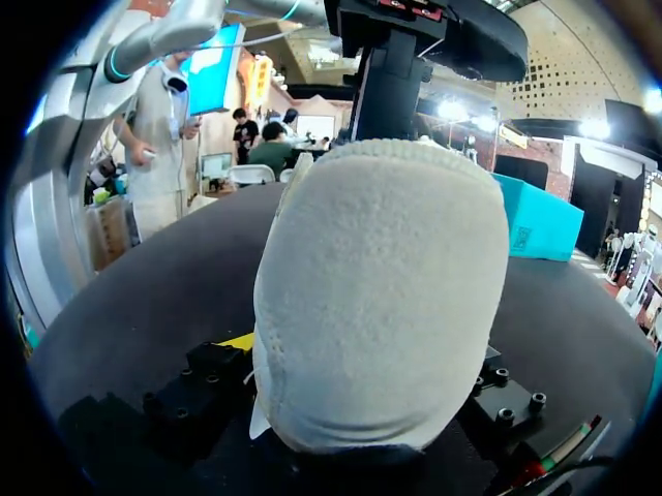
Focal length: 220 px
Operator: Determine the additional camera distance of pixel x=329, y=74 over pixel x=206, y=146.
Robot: 1.96 meters.
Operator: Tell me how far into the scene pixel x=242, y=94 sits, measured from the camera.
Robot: 3.24 meters.
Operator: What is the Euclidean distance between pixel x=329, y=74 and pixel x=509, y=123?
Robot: 5.21 meters.
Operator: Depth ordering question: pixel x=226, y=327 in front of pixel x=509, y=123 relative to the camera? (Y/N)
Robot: Y.
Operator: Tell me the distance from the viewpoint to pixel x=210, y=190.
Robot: 2.46 meters.
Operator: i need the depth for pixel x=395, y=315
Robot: 0.04 meters.
